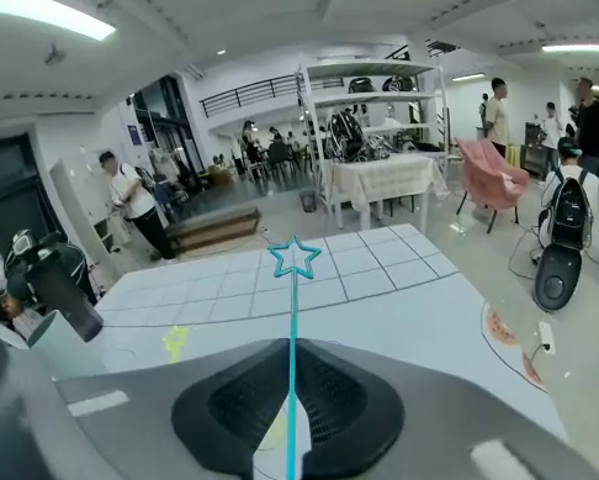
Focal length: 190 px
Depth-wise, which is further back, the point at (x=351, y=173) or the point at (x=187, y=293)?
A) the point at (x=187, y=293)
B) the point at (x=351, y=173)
B)
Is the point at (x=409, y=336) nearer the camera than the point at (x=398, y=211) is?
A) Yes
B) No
A)
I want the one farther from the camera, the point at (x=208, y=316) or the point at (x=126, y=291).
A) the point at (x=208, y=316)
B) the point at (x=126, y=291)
B)
